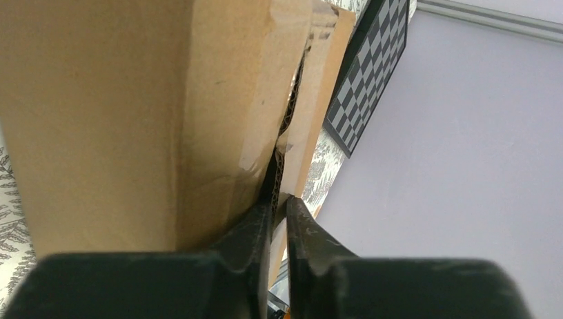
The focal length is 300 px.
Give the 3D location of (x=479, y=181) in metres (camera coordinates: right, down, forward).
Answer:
(0.466, 0.051, 0.686)

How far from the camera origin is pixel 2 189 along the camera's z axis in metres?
0.151

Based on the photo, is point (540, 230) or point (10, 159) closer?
point (10, 159)

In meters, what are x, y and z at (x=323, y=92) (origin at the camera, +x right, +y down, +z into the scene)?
(0.019, -0.030, 0.135)

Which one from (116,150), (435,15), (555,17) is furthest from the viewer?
(435,15)

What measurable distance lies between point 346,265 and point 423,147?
791mm

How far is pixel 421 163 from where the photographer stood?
739 millimetres

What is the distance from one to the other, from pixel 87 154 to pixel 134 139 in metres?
0.028

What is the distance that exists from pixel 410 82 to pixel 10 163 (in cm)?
80.3

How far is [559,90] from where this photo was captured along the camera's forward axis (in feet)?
2.099

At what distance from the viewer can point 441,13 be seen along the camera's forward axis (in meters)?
0.737

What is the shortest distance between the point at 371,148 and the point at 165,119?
30.04 inches

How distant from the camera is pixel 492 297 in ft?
0.100

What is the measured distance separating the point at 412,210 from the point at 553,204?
0.284 metres

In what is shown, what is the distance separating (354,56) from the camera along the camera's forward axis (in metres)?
0.453

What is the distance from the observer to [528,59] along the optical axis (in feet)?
2.185

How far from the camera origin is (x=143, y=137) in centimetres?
8.3

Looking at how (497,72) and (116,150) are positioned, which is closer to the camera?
(116,150)

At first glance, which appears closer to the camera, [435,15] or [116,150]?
[116,150]

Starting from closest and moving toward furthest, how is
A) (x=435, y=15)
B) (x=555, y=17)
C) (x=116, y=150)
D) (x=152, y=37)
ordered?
(x=152, y=37) < (x=116, y=150) < (x=555, y=17) < (x=435, y=15)

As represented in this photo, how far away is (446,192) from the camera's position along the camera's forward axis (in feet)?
2.336

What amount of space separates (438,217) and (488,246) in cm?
12.1

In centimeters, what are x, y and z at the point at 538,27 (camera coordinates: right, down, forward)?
(57.0, -29.3, 64.8)
